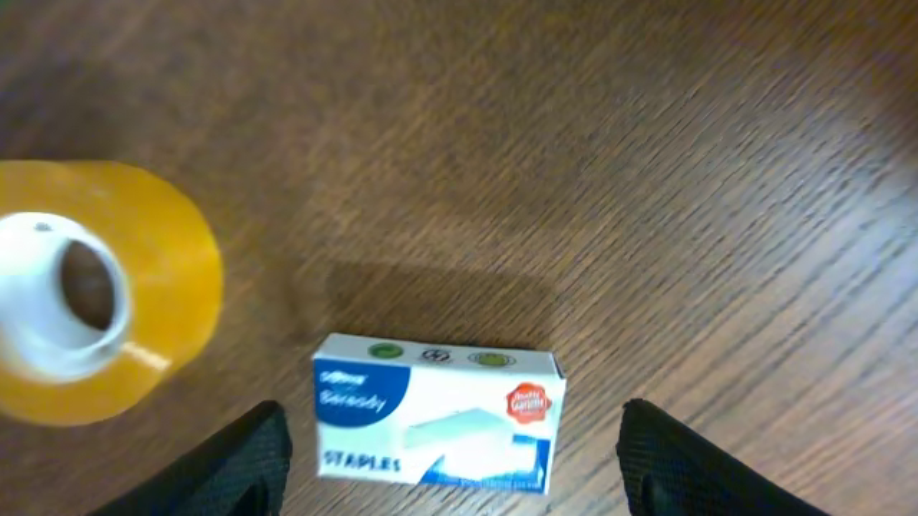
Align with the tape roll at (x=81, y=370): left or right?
left
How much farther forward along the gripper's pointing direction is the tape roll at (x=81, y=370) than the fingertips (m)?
approx. 0.006 metres
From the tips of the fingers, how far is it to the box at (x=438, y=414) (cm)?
approx. 0.4 centimetres
